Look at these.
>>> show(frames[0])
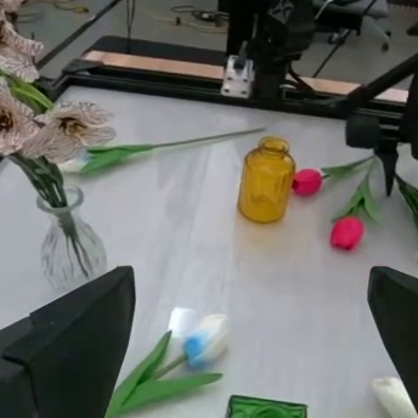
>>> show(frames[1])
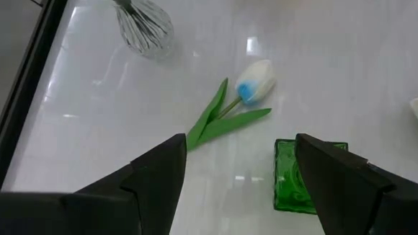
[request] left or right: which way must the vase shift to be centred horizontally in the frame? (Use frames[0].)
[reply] Right
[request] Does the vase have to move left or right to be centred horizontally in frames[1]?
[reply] Right
